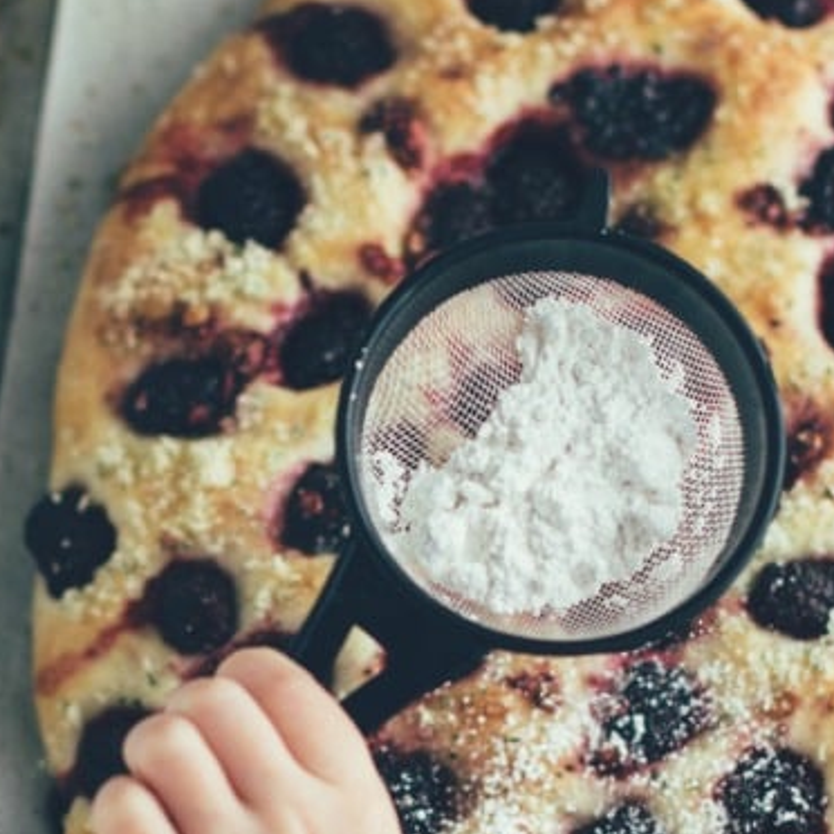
Question: Guess how far the sieve mesh screen is from the lens. Use mm. Digits only.
Answer: 561

Question: Measure how far the fine mesh sieve at pixel (456, 404) and the sieve mesh screen at pixel (467, 400) are from each other. Use mm. Digits only.
Answer: 2

Question: What's the distance from my viewpoint to the fine mesh sieve at pixel (456, 404)? Use mm. Digits only.
Answer: 561

